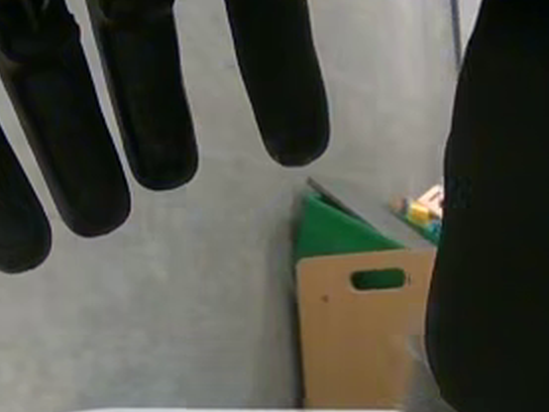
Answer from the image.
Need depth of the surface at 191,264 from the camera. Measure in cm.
approx. 105.7 centimeters

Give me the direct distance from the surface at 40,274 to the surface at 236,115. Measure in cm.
approx. 50.9 centimeters

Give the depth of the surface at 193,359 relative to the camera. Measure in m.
approx. 1.035 meters

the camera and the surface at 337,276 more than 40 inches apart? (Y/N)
Y

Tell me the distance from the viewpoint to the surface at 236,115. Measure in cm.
approx. 122.3 centimeters

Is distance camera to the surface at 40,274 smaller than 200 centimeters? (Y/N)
Y

